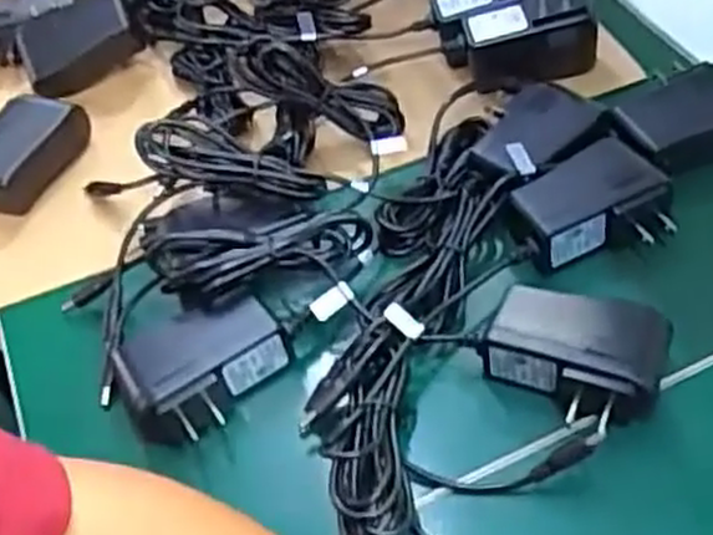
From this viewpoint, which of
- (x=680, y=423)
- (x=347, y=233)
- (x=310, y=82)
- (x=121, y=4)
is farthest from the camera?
(x=121, y=4)

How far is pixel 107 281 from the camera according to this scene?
0.465m

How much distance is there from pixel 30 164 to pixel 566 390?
1.070 ft

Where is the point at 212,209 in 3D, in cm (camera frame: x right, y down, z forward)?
(-7.2, -2.9, 46.4)

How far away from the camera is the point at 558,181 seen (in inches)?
17.31

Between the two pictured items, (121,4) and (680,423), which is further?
(121,4)

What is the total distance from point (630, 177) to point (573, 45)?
0.357ft

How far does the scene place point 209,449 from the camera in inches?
16.43

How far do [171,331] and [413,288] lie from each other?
0.369ft

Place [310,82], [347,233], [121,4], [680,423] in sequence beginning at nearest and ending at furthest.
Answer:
[680,423]
[347,233]
[310,82]
[121,4]

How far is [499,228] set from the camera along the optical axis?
0.449 meters

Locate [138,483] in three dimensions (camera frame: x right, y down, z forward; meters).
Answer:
(-0.078, 0.077, 0.335)

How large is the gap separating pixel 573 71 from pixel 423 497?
10.40 inches

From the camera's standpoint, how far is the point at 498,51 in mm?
507

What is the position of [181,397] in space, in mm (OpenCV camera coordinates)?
(-74, 55, 394)

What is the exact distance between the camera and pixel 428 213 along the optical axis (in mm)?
458

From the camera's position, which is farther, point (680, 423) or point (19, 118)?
point (19, 118)

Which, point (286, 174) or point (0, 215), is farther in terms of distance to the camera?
point (0, 215)

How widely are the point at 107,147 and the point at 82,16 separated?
0.092 meters

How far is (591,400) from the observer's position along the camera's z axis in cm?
37.3

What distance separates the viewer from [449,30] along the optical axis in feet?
1.671

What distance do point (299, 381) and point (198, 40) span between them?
0.249m

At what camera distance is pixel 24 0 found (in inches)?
24.07
